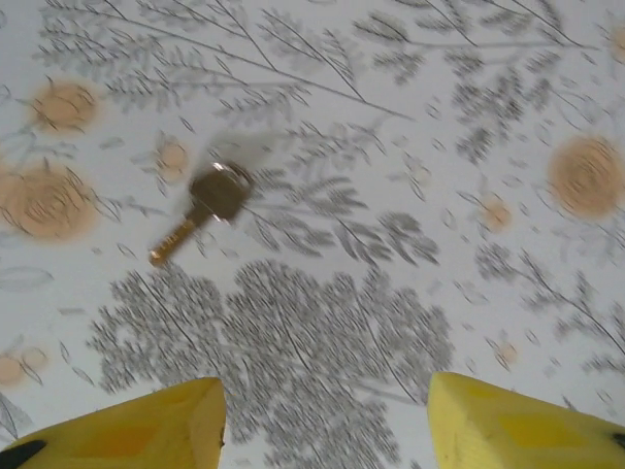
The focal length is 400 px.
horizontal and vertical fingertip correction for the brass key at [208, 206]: left: 4.8 centimetres, up: 1.5 centimetres
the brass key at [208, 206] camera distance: 16.6 centimetres
